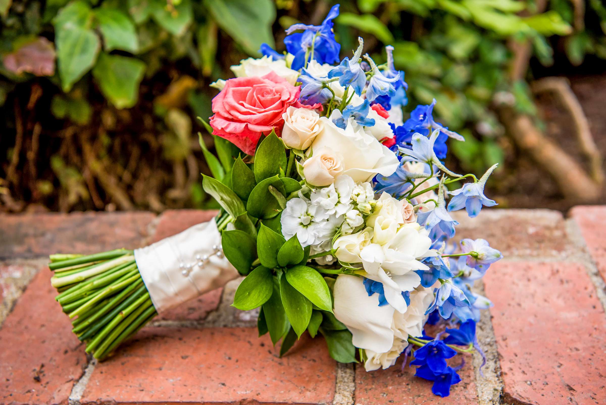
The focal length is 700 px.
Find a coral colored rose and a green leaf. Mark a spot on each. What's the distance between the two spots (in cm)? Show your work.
Coral colored rose: at (253, 109), depth ~ 50.3 cm
Green leaf: at (275, 314), depth ~ 54.1 cm
Offset in the image plane ~ 15.3 cm
Depth offset = 54.1 - 50.3 = 3.8 cm
Total distance = sqrt(offset in the image plane**2 + depth offset**2) = sqrt(15.3**2 + 3.8**2) = 15.8 cm
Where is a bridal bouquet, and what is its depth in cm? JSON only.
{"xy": [313, 220], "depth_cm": 49.3}
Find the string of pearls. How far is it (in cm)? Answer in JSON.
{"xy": [200, 261], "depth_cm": 57.2}
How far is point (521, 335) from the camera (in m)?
0.587
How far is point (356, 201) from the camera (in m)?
0.485
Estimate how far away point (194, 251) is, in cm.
57.1
